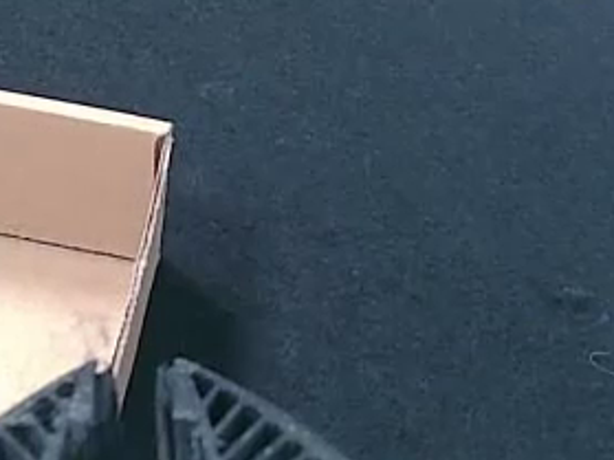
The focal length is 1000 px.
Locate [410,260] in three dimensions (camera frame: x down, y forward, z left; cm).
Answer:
(0.9, 29.8, -3.0)

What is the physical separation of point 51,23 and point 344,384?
0.174 metres

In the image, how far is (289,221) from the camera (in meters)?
0.302

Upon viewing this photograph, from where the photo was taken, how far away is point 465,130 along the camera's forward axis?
1.114 feet

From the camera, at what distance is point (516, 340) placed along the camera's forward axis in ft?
0.933

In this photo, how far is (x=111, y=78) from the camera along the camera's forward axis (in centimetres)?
33.5

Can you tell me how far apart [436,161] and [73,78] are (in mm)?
124

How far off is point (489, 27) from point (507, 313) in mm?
134

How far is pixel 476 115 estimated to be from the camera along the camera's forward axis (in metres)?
0.345

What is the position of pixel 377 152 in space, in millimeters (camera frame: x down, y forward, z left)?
(-25, 326, -22)

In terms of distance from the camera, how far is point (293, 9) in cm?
37.3

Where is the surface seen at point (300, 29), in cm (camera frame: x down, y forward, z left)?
(-7.3, 36.5, 0.2)

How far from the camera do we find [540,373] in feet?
0.912

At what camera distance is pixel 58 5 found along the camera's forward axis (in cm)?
35.7

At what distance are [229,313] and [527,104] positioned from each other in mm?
139

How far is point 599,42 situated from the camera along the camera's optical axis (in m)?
0.382

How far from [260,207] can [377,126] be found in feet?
0.183

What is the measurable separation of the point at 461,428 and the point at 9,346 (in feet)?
0.398
